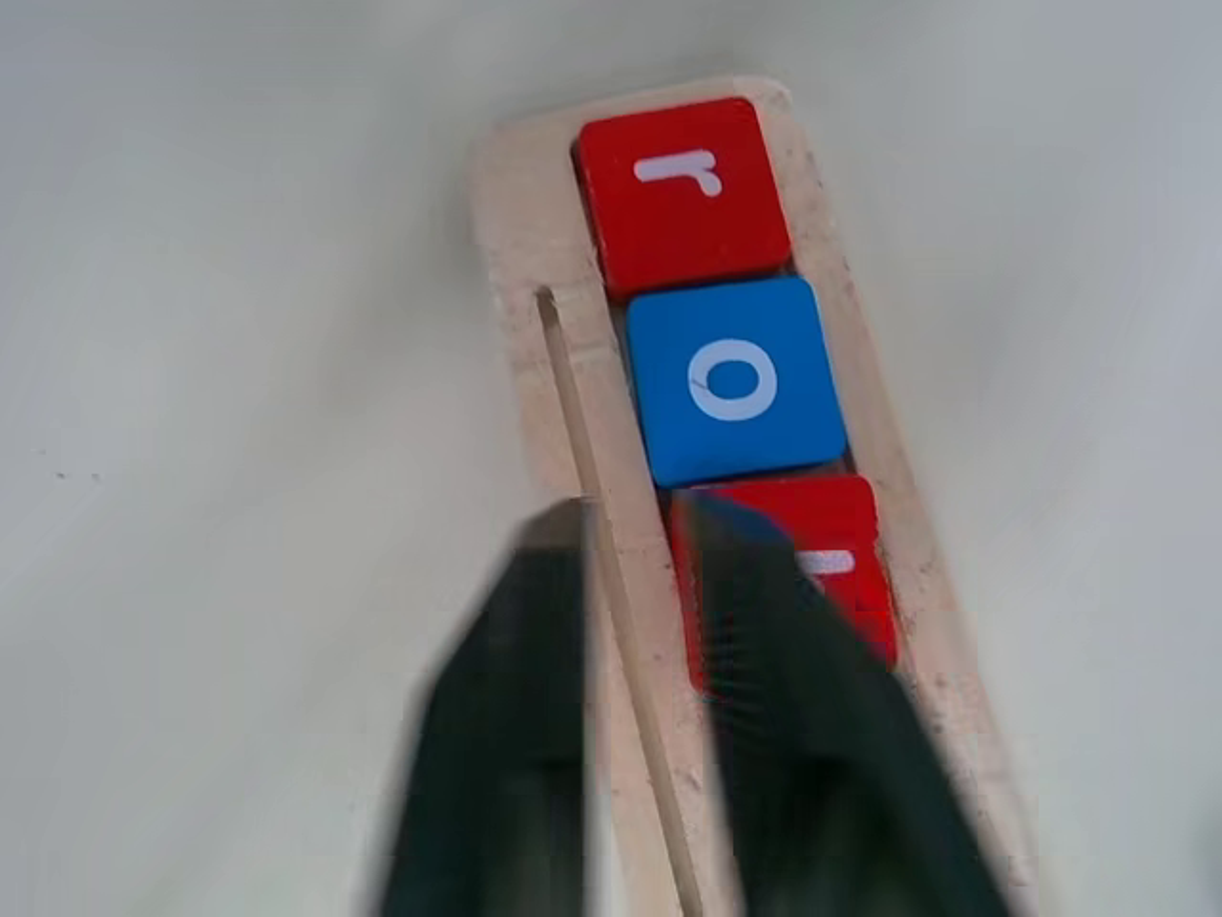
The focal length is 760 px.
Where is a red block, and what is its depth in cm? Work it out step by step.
Position in the image: (680, 190)
Edge pixels: (592, 214), (772, 178)
Apparent size = sqrt((772 - 592)^2 + (214 - 178)^2) = 184 px
Actual size ≈ 3.1 cm
Depth = focal length * actual size / apparent size = 760 * 3.1 / 184 = 12.8 cm
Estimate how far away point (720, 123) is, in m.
0.129
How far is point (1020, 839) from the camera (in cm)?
11.0
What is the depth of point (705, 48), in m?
0.154
